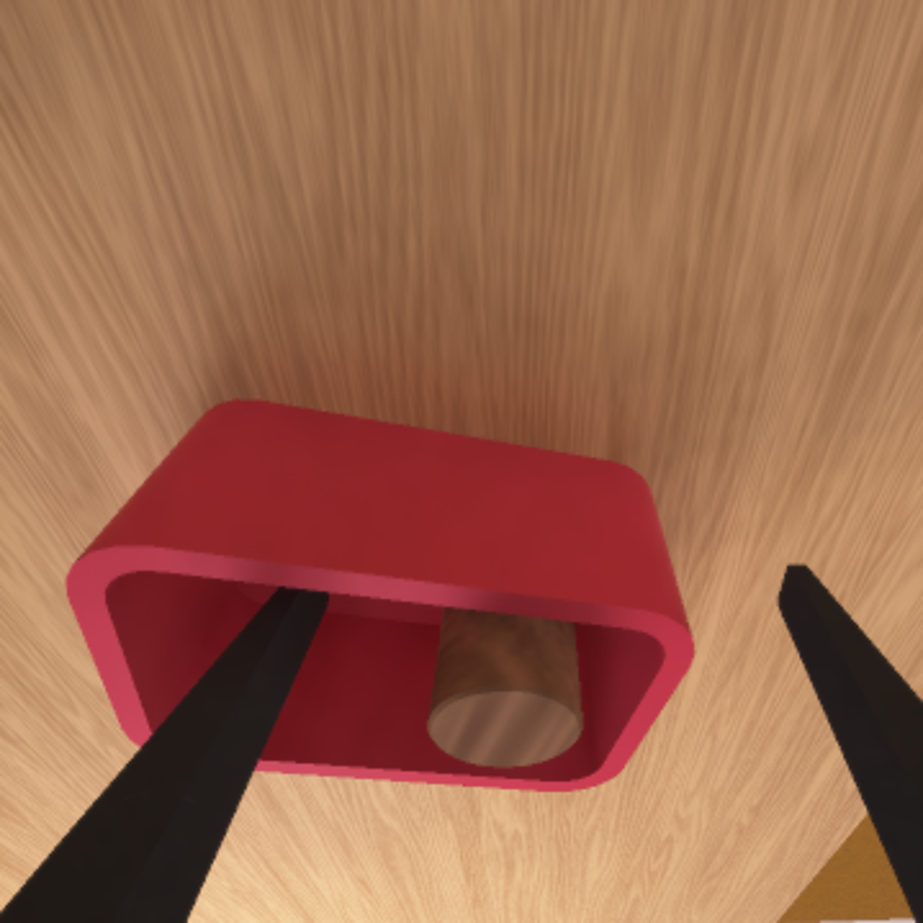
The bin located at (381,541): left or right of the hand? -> From what I can see, left.
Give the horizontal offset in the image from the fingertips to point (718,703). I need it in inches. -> It comes to 2.8 inches to the right.
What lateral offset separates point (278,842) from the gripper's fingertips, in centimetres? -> From here, 14.8 centimetres to the left.
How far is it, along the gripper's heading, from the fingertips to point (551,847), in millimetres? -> It's 59 millimetres.
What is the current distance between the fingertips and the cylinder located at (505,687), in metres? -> Roughly 0.035 metres.
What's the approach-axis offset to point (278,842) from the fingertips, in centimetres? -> About 5.0 centimetres, forward only.
